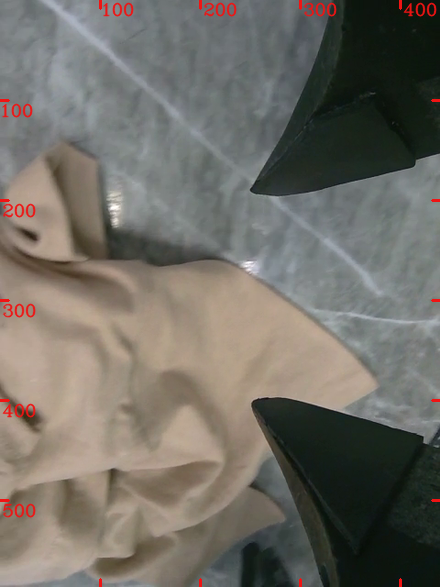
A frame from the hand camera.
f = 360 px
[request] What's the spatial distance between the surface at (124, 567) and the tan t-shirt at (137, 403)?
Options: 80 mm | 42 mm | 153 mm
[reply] 153 mm
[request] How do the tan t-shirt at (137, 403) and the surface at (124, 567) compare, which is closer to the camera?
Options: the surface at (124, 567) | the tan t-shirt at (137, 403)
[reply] the tan t-shirt at (137, 403)
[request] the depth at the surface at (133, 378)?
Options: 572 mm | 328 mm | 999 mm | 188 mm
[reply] 188 mm
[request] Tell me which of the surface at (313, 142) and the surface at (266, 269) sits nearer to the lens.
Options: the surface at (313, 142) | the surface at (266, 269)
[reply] the surface at (313, 142)
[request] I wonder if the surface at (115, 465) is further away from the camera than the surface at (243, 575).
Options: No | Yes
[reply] No
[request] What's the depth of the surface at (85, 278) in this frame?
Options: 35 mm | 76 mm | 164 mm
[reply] 164 mm
